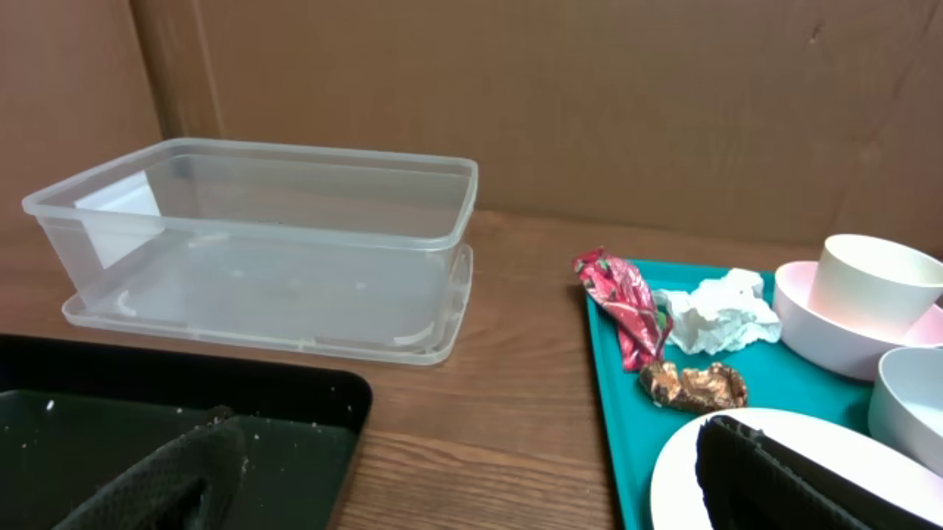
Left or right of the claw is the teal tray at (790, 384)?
Right.
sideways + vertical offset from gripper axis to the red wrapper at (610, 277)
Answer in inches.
Right by 4.9 inches, down by 5.0 inches.
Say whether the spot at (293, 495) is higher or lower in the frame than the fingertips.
Lower.
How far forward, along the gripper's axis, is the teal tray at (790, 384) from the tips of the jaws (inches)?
Approx. 8.3 inches.
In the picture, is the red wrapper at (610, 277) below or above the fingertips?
Above.
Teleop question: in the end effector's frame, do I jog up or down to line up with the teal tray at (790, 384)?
Down.
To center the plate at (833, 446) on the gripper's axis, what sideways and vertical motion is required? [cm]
Right by 21.4 centimetres, down by 14.8 centimetres.
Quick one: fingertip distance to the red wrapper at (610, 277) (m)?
Approx. 0.361 metres.
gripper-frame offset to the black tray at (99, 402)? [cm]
Left by 24.4 centimetres, down by 14.4 centimetres, forward by 16.7 centimetres.
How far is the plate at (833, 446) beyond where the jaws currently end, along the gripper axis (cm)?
Approx. 13.5 centimetres.
